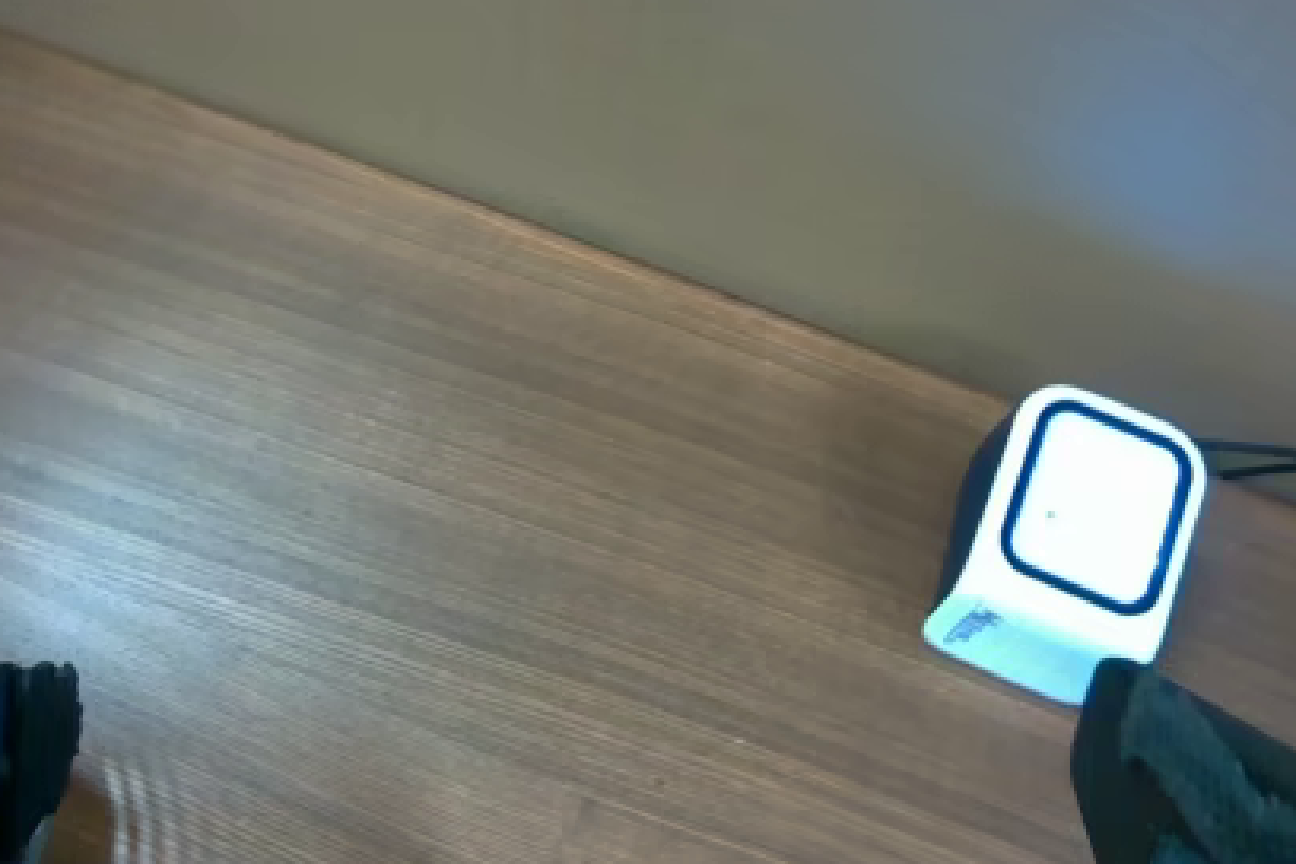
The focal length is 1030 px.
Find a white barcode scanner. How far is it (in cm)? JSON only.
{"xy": [1081, 497], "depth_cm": 46.4}
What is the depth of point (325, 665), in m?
0.466
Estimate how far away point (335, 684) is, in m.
0.463
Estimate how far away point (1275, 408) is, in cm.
51.8
